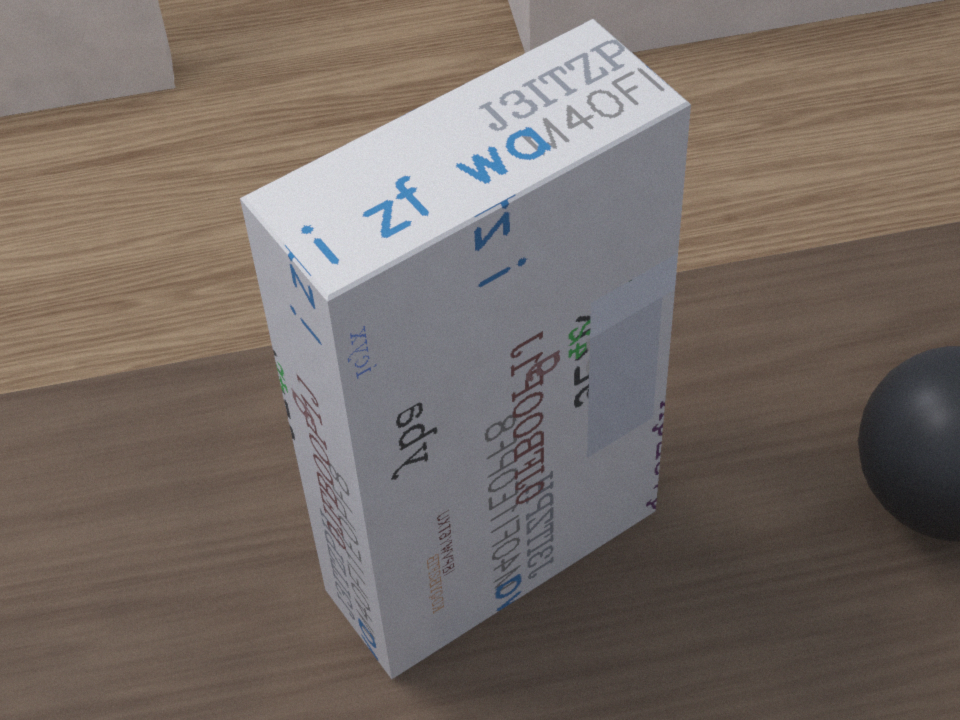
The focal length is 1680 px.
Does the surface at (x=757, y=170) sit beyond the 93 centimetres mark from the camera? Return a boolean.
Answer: True
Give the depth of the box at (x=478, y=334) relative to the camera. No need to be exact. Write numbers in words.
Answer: Thirty-nine centimetres.
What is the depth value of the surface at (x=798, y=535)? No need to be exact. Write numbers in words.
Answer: Fifty centimetres.
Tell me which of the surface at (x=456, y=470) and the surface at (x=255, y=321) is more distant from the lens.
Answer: The surface at (x=255, y=321).
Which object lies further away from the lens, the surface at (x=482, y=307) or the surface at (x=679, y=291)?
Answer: The surface at (x=679, y=291).
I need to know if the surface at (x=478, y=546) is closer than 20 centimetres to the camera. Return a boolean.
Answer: False
